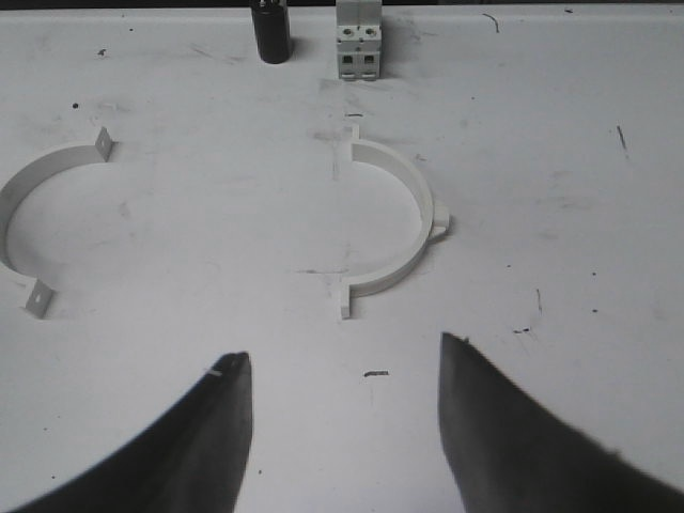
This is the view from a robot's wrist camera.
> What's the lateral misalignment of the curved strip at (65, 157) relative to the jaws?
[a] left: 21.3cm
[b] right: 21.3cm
a
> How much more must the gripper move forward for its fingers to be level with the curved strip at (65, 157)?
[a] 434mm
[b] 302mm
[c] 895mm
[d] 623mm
b
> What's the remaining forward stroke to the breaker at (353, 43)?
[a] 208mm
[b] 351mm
b
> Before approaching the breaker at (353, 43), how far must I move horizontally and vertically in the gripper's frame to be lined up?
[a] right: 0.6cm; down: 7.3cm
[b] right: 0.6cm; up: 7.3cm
b
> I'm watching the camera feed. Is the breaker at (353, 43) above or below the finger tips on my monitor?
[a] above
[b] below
a
